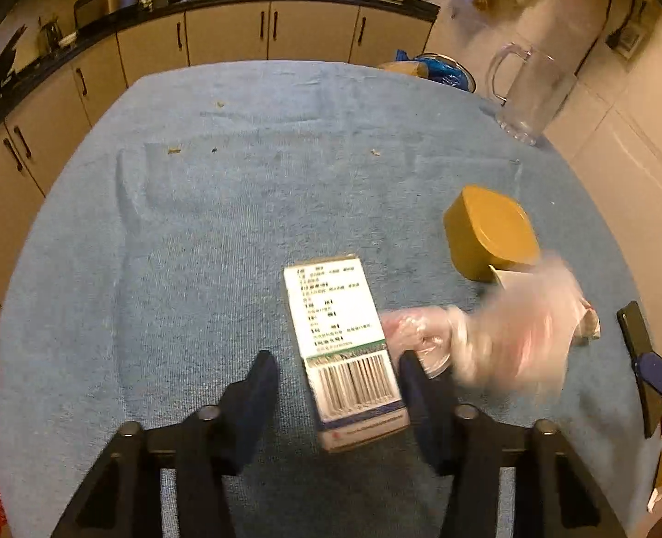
Input: Camera-to-surface at 485,67 range? I need it in centimetres. Format: JSON
Output: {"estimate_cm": 64.4}
Input: By what amount is the surface at 464,213 deeper than the surface at 111,330? I need it in centimetres. Format: JSON
Output: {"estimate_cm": 4.8}
Input: Where along the depth axis is the surface at 280,218, counting from the camera? I need it in centimetres. Format: JSON
Output: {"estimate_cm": 17.7}
Input: How far is the surface at 311,373 from where the picture was taken? I need it in centimetres. Format: JSON
Output: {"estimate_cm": 9.9}
Input: Determine the distance from the surface at 485,67 to the surface at 111,330. I need it in centimetres. Format: JSON
Output: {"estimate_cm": 106.2}
